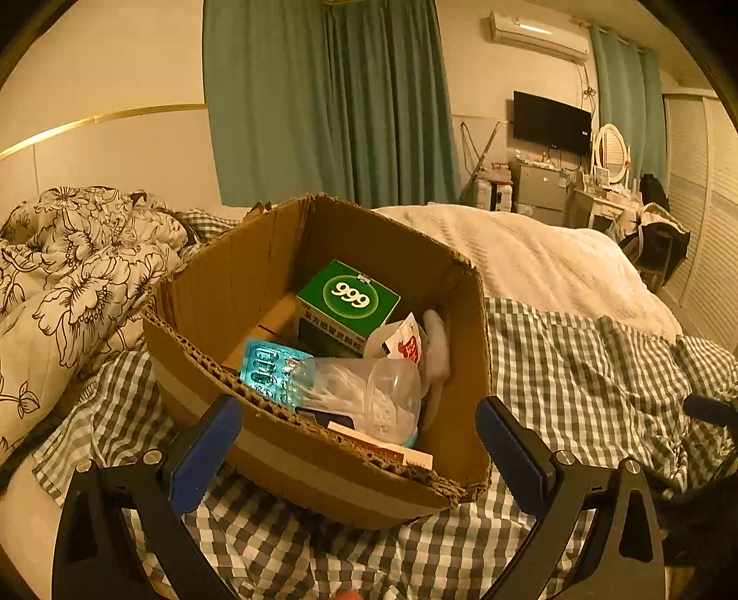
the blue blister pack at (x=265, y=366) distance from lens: 224 millimeters.
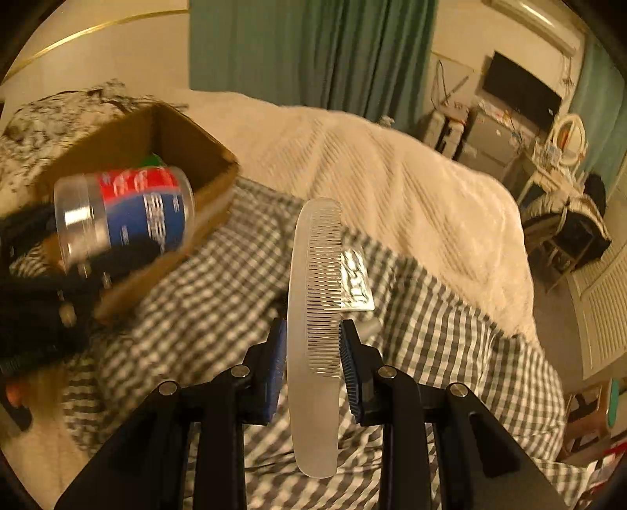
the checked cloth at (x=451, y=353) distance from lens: 241 millimeters.
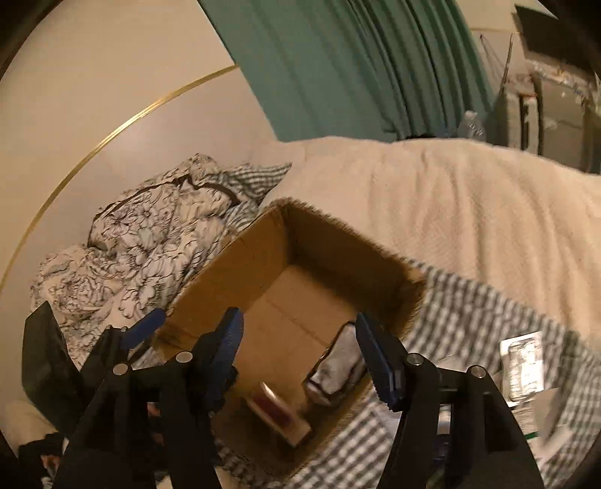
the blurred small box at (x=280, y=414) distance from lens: 214 millimeters.
